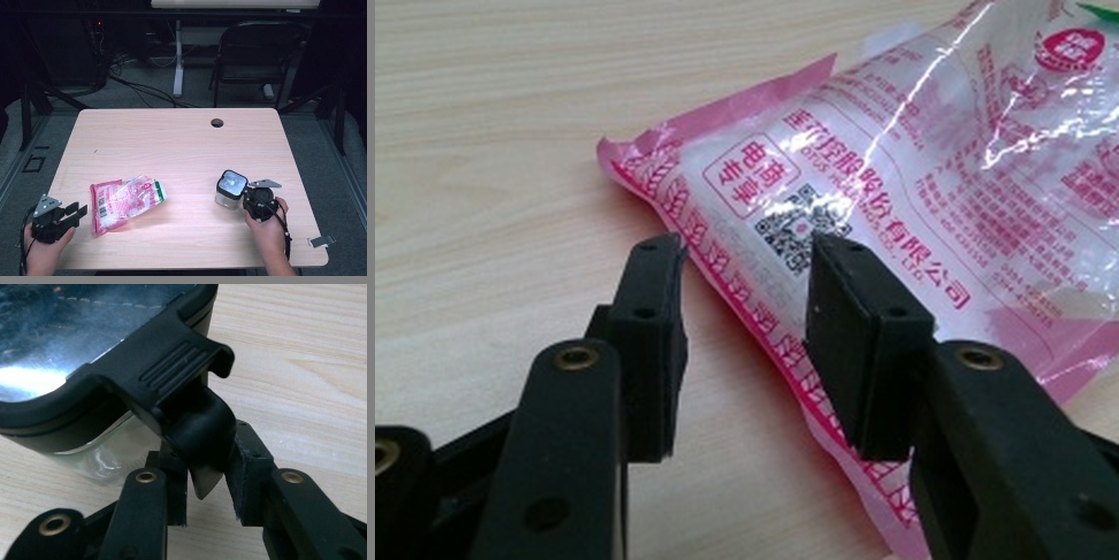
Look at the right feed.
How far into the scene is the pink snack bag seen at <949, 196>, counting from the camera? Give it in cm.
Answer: 17.5 centimeters
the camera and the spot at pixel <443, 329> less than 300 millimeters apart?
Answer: yes
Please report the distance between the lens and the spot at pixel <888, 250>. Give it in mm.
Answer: 157 millimeters
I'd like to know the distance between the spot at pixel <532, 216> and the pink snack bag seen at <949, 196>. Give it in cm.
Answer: 14.4 centimeters
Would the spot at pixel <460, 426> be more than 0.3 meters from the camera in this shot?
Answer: no
